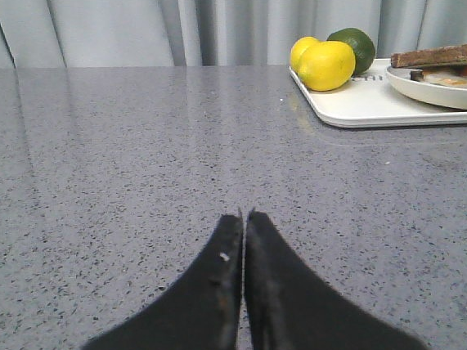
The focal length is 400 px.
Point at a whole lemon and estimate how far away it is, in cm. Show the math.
Location: (326, 64)
Opposite edges: (298, 66), (354, 66)
Apparent size = 354 - 298 = 56 px
True size ≈ 7.3 cm
Depth = focal length × true size / apparent size = 400 × 7.3 / 56 = 52.1 cm
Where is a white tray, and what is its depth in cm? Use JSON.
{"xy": [366, 102], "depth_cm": 48.4}
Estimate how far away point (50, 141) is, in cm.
40.4
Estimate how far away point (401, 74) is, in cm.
50.0
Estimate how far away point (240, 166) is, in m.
0.34
